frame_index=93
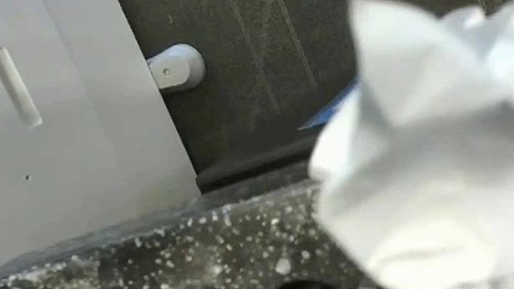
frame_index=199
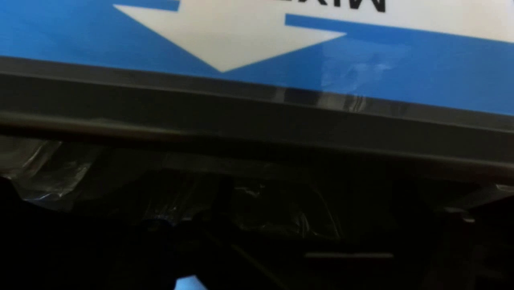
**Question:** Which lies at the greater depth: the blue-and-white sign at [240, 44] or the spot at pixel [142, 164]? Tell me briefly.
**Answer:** The spot at pixel [142, 164] is further.

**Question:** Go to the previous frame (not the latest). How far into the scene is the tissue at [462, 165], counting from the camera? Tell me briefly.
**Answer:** Roughly 11.8 centimeters from the viewpoint.

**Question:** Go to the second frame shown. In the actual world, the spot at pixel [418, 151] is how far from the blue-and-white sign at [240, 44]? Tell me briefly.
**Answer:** Straight line: 8.2 centimeters.

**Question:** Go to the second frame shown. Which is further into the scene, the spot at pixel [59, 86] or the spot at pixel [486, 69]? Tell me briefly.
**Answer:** The spot at pixel [486, 69].

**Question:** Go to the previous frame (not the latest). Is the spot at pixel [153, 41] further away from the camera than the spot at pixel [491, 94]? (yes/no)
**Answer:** yes

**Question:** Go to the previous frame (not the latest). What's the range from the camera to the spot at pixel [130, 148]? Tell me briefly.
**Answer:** It's roughly 96.6 centimeters from the lens.

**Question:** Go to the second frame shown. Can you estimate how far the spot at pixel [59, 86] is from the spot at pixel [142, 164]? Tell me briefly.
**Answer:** About 32.6 centimeters, straight-line.

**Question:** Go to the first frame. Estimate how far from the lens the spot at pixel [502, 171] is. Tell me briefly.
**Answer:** It's roughly 11.8 centimeters from the lens.

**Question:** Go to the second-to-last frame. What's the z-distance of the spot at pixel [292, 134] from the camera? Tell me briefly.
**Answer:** 40.8 centimeters or so.

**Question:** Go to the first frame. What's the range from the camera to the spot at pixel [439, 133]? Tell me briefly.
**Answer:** About 11.6 centimeters from the camera.

